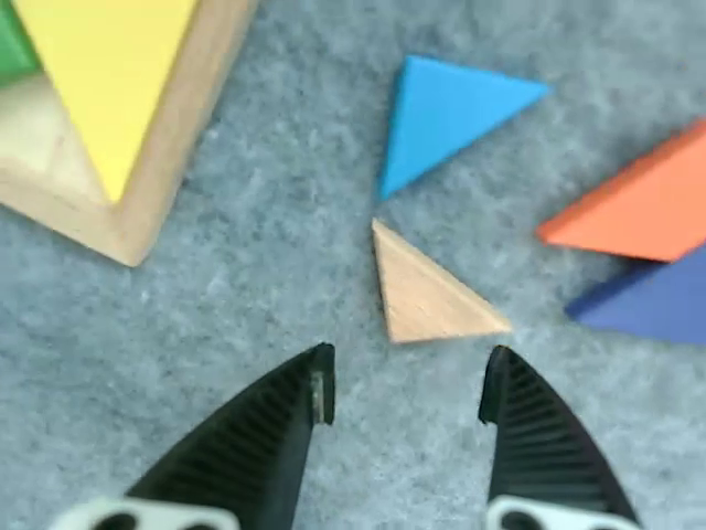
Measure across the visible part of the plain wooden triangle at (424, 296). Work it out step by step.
Actual size ~ 2.5 cm
Opposite edges: (391, 341), (445, 270)
Size in the image = sqrt((445 - 391)**2 + (341 - 270)**2) = 89 px
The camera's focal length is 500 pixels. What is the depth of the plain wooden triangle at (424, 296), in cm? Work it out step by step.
Distance = focal length * actual size / size in the image = 500 * 2.5 / 89 = 14.0 cm
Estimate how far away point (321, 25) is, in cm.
11.7
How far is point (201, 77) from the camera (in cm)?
11.3
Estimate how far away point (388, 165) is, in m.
0.120
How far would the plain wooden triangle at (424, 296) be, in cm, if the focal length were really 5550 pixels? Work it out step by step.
Distance = focal length * actual size / size in the image = 5550 * 2.5 / 89 = 155.9 cm
